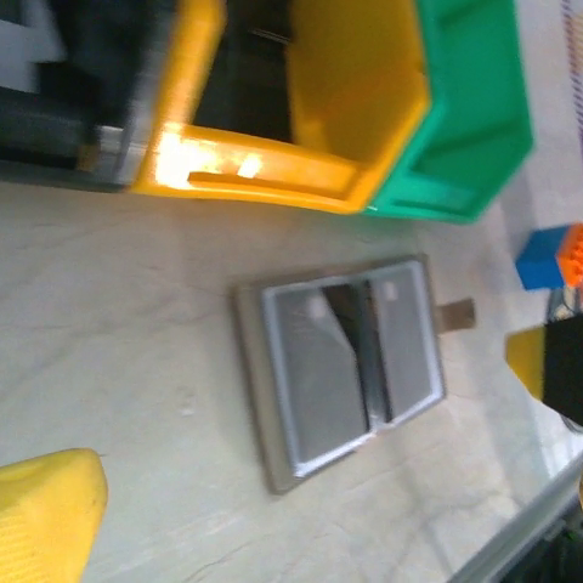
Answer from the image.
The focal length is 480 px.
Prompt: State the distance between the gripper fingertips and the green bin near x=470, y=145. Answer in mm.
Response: 276 mm

